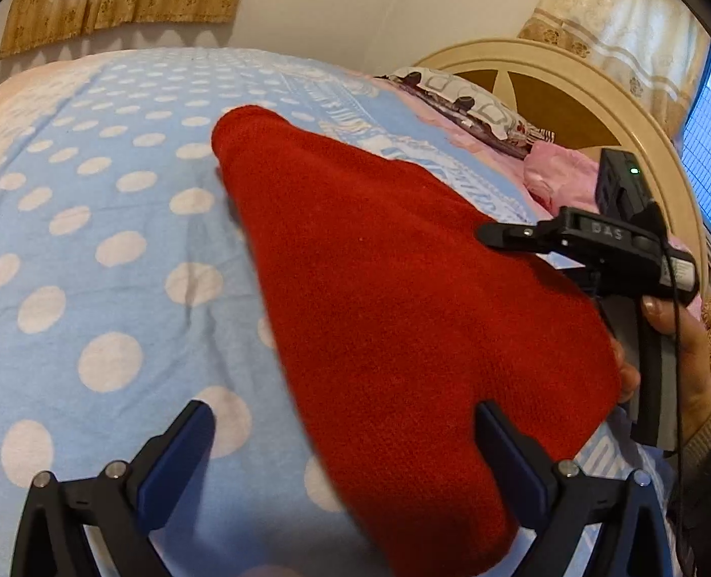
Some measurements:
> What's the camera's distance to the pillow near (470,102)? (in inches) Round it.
approx. 27 inches
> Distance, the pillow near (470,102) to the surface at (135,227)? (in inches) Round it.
approx. 34 inches
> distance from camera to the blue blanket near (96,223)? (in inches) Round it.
approx. 5 inches
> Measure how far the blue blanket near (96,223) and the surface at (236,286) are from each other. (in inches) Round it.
approx. 4 inches
